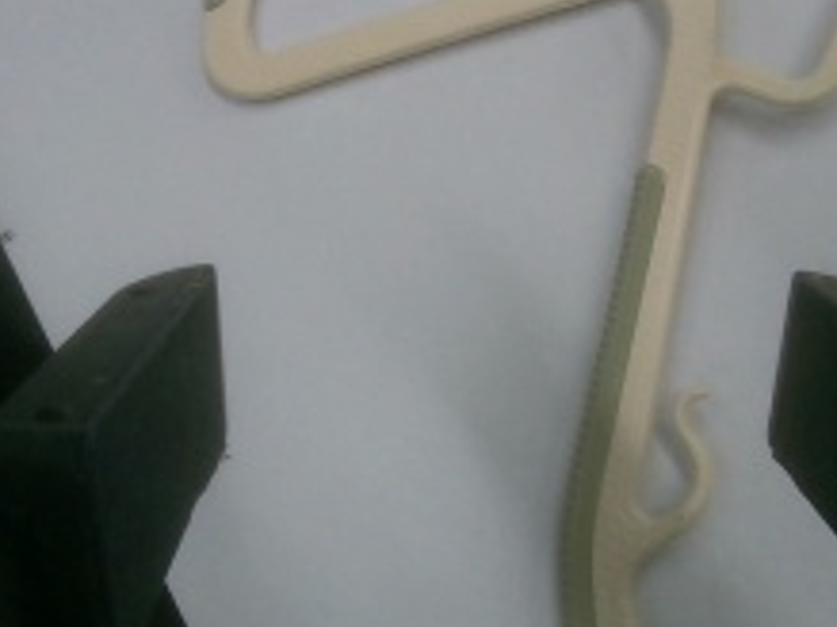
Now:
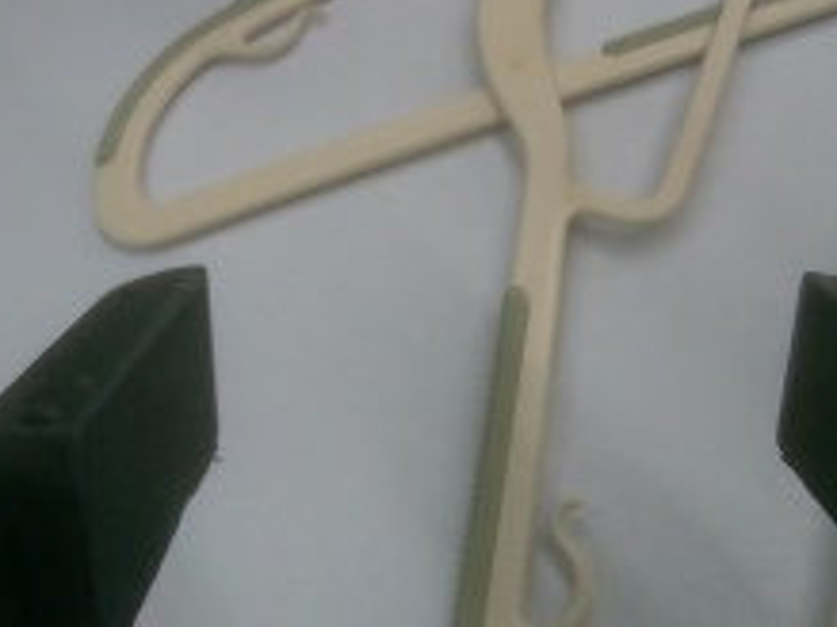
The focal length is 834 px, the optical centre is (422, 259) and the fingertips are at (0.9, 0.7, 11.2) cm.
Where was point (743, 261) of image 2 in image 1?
out of view
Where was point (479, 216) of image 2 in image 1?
[615, 84]
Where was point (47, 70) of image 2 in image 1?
out of view
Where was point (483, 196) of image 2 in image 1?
[620, 64]
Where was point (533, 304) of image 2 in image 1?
[668, 186]
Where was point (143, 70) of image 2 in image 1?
out of view
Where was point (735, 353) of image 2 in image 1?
out of view
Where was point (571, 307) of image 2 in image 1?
[707, 193]
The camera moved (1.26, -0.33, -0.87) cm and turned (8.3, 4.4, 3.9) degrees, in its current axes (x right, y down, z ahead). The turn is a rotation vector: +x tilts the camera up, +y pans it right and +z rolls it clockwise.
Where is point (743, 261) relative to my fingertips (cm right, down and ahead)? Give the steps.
Same point in image 1: out of view, so can't triangulate
Depth ≈ 18.4 cm
Right of the camera = (x − centre x) × depth / focal length = (743 − 422) × 18.4 / 834 = 7.1 cm
Down from the camera = (y − centre y) × depth / focal length = (261 − 259) × 18.4 / 834 = 0.0 cm
From the fingertips = (right, down, depth) − fingertips = (7.1, 0.0, 18.4) − (0.9, 0.7, 11.2) = (6.2, -0.7, 7.2) cm
Between the fingers? no
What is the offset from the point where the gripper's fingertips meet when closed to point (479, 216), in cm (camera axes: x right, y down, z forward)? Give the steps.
Same point in image 1: (615, 84)
Lens distortion: small
Without the rotation = (615, 84) rotated by (-8.3, -4.4, -3.9) degrees = (538, 199)
Parallax in x = 538 − 479 = 59 px
Pixels from centre = 538 − 422 = 116 px
Depth = (focal length × move right − pixels from centre × move ahead) / parallax = (834 × 1.26 − 116 × (-0.87)) / 59 = (1050.84 − (-100.92)) / 59 = 1151.76 / 59 = 19.5 cm
Right of the camera = (x − centre x) × depth / focal length = (479 − 422) × 19.5 / 834 = 1.3 cm
Down from the camera = (y − centre y) × depth / focal length = (216 − 259) × 19.5 / 834 = -1.0 cm
From the fingertips = (right, down, depth) − fingertips = (1.3, -1.0, 19.5) − (0.9, 0.7, 11.2) = (0.4, -1.7, 8.3) cm
Between the fingers? no
